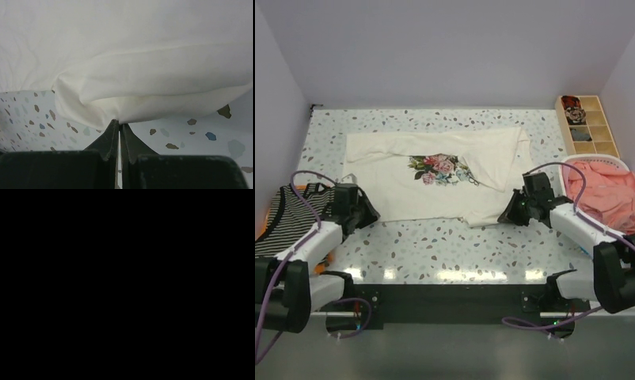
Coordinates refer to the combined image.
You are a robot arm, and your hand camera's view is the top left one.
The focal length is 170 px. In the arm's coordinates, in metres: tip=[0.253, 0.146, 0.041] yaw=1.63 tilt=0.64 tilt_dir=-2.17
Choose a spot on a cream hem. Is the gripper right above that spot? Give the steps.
Cream hem: at (117, 97)
Where the gripper would land: (135, 108)
Error right in the image ≈ -0.010 m
Error up in the image ≈ 0.018 m
Image right, in the arm's axes = (cos(yaw), sin(yaw)) = (cos(1.63), sin(1.63)) = (-0.059, 0.998)
Image up, in the arm's axes = (-sin(yaw), cos(yaw)) = (-0.998, -0.059)
Move = error right · image right + error up · image up = -0.010 · (-0.059, 0.998) + 0.018 · (-0.998, -0.059) = (-0.017, -0.011) m
New position = tip + move = (0.253, 0.146) + (-0.017, -0.011) = (0.236, 0.135) m
Distance to move = √((-0.017)² + (-0.011)²) = 0.02025 m
Lined up (within 0.02 m)? 0.02025 ≥ 0.02, so no
